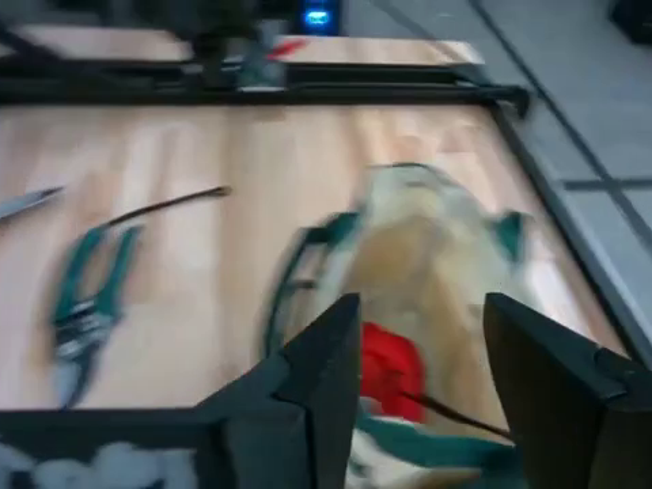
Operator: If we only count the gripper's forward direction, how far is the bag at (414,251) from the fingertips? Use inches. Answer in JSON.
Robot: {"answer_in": 8.4}
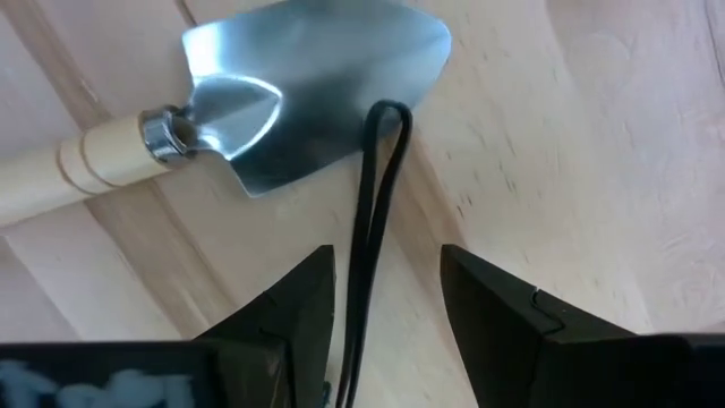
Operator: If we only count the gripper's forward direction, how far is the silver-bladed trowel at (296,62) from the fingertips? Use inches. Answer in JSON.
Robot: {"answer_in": 0.4}
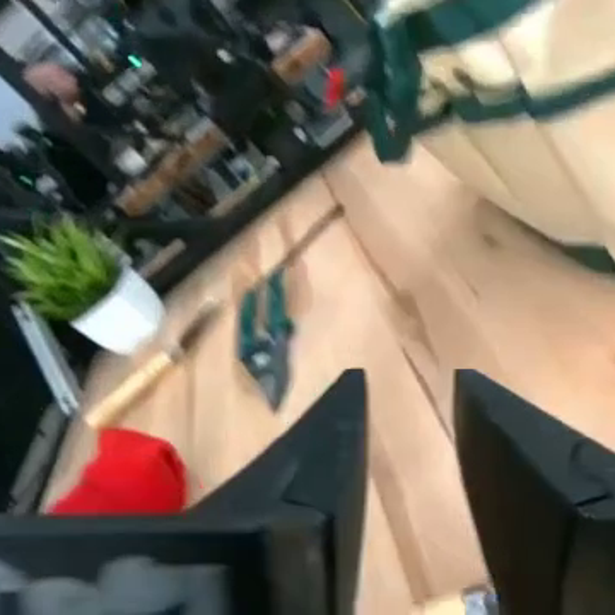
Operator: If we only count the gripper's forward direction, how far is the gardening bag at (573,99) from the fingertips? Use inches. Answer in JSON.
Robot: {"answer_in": 4.1}
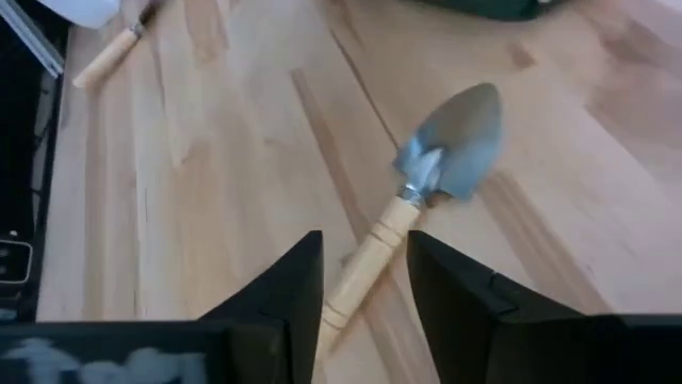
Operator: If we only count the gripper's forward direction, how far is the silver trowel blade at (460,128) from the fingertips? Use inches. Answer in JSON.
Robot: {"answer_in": 3.2}
